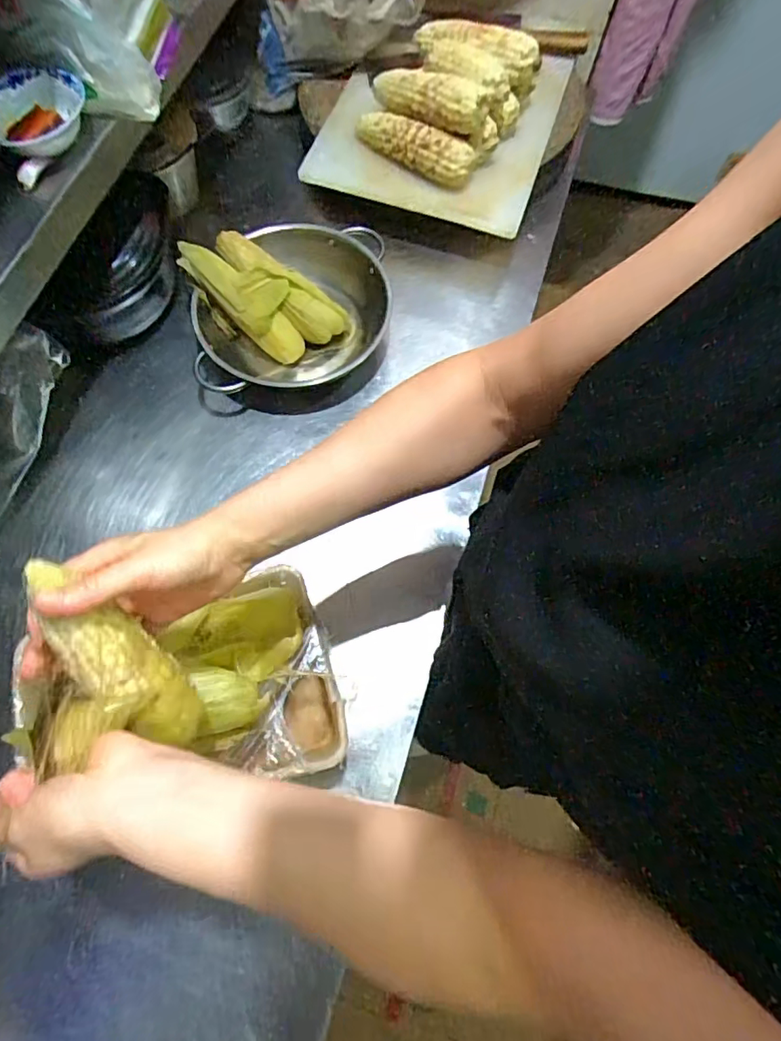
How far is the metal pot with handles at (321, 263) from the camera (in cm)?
75.9
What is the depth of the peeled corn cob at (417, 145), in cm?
77.7
